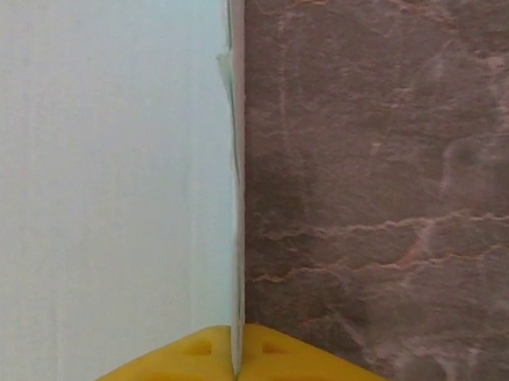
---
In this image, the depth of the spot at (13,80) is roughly 11.3 cm.
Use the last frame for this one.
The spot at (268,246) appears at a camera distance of 11.2 cm.
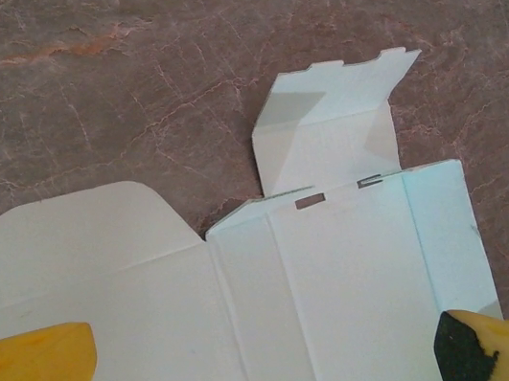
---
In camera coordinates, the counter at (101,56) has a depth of 17.6 cm.
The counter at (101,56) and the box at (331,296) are 17.2 cm apart.
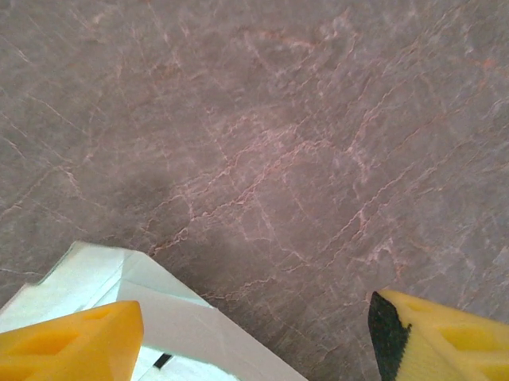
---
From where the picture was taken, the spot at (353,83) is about 21.4 cm away.
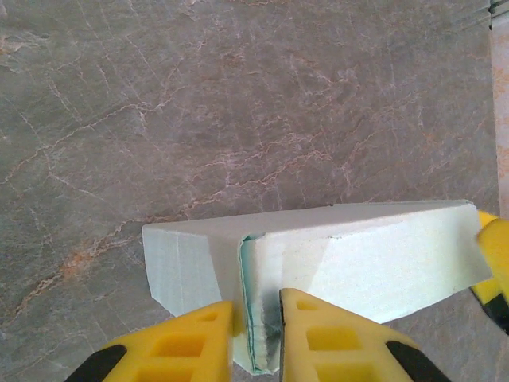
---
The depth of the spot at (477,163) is 42.8 cm.
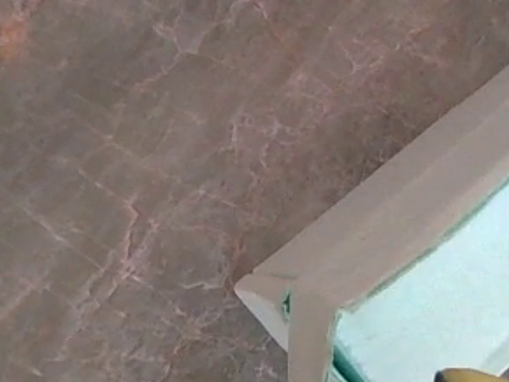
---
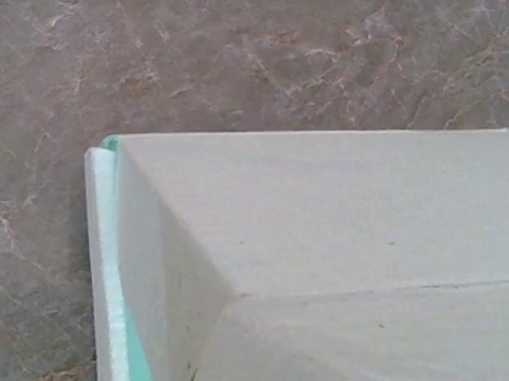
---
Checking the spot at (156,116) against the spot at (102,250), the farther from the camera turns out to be the spot at (156,116).
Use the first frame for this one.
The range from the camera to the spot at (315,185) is 11.3 cm.
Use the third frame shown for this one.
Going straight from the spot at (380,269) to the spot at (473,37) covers 20.4 cm.
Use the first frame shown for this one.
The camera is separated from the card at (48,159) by 11.2 cm.
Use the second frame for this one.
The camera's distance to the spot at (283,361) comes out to 19.7 cm.
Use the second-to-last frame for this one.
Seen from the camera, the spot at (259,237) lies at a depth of 24.0 cm.
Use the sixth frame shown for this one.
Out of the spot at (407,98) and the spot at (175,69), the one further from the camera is the spot at (407,98).
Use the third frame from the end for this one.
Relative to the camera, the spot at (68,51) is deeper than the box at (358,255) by 3.9 cm.
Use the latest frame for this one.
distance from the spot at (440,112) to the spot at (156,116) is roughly 14.1 cm
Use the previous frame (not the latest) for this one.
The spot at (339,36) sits 25.2 cm from the camera.
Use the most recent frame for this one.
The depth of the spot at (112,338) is 19.2 cm.
